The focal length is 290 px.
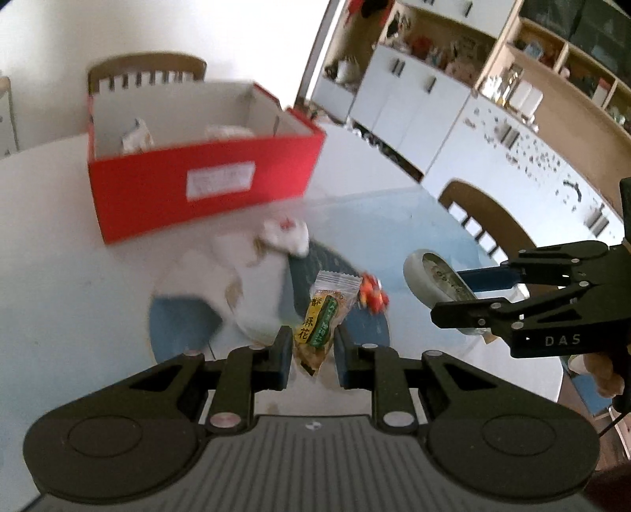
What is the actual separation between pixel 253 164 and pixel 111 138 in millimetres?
257

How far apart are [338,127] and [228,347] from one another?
61.2 cm

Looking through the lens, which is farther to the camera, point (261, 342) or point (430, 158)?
point (430, 158)

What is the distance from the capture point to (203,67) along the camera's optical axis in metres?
0.85

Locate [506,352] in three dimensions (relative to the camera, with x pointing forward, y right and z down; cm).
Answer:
(34.3, 28.0, 13.1)

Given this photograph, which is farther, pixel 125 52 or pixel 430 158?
pixel 430 158

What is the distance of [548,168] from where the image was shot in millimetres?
1335

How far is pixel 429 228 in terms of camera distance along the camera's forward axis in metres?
0.49

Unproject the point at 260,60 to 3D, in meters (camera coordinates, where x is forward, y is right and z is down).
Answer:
(1.042, -0.220, -0.864)

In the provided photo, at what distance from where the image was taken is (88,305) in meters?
0.22

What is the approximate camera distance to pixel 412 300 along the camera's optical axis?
0.35m

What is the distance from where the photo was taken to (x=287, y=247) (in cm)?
33.1

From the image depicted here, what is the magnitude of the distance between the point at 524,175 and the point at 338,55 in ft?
7.37

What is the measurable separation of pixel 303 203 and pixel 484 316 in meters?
0.32

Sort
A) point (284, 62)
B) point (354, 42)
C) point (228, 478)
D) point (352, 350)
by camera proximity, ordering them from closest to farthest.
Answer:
point (228, 478) < point (352, 350) < point (284, 62) < point (354, 42)

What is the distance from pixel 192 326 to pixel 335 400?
0.476ft

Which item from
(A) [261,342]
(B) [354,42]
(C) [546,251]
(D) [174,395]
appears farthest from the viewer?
(B) [354,42]

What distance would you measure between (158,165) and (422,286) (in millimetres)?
250

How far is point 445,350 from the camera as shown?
31.6 cm

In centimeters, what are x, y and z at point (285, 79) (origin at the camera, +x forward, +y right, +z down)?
(118.4, -12.1, -85.0)

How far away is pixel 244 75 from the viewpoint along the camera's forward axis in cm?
106.0

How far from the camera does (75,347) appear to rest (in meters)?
0.19

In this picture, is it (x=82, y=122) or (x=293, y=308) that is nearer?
(x=293, y=308)
